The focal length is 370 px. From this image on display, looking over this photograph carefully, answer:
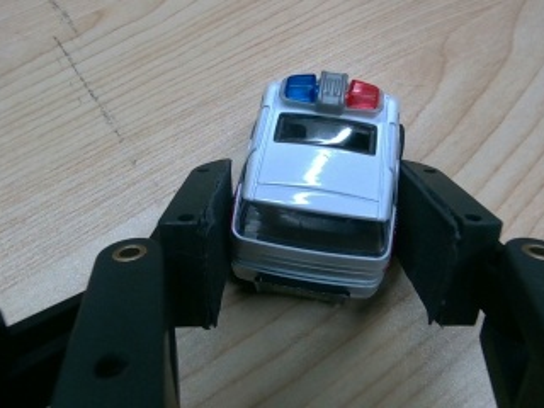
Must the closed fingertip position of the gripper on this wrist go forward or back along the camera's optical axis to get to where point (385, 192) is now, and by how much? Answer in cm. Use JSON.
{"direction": "back", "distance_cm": 2.8}

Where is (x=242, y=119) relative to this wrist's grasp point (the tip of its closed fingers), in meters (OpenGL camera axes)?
(-0.026, 0.035, -0.015)

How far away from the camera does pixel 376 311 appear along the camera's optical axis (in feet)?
0.32

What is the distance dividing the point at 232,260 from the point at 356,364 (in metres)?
0.04

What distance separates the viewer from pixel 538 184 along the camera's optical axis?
11.2 cm

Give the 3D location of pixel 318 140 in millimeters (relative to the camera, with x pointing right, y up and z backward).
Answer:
(12, 16, -93)

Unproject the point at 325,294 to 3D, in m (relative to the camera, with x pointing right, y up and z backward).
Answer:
(0.013, -0.022, -0.089)

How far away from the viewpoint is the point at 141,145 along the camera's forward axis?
0.12 meters

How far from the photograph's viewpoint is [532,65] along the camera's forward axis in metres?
0.13

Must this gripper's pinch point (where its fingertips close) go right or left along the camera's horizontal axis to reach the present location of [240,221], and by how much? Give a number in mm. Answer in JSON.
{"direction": "left", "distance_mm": 23}

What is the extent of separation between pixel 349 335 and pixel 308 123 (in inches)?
2.20

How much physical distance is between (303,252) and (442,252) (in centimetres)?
2.9

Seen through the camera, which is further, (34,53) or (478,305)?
(34,53)

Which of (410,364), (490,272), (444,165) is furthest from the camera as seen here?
(444,165)

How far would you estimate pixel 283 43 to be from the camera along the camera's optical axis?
0.14 m

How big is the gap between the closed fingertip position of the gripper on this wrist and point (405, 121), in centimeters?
4.8

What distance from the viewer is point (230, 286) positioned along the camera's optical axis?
0.323 ft

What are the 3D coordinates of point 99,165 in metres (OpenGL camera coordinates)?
(-0.055, 0.012, -0.121)

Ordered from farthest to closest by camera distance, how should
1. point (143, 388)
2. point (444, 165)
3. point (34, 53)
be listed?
point (34, 53)
point (444, 165)
point (143, 388)

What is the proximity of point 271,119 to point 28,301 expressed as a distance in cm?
8.2

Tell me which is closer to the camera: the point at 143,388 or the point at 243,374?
the point at 143,388

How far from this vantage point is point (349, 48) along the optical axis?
14.2 cm

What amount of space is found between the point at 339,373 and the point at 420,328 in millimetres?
24

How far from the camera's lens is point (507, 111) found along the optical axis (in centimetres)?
12.5

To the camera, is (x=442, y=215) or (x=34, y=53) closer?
(x=442, y=215)

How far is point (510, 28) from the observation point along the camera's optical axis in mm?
144

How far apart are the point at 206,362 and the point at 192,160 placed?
0.201 ft
